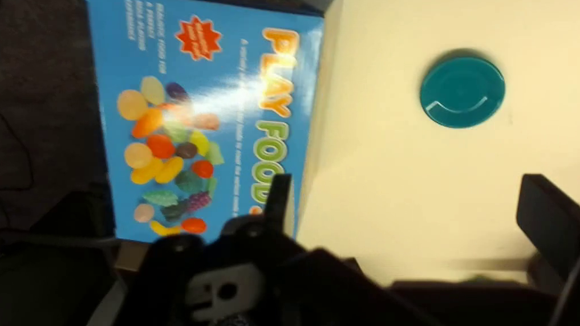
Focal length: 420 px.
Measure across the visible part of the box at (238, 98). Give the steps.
Physical size ≈ 21.0 cm
Edge pixels: (101, 115), (316, 89)
Apparent size = √((316 - 101)² + (115 - 89)²) = 217 px
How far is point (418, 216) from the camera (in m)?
0.630
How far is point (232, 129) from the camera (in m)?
0.404
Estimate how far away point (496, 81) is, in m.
0.503
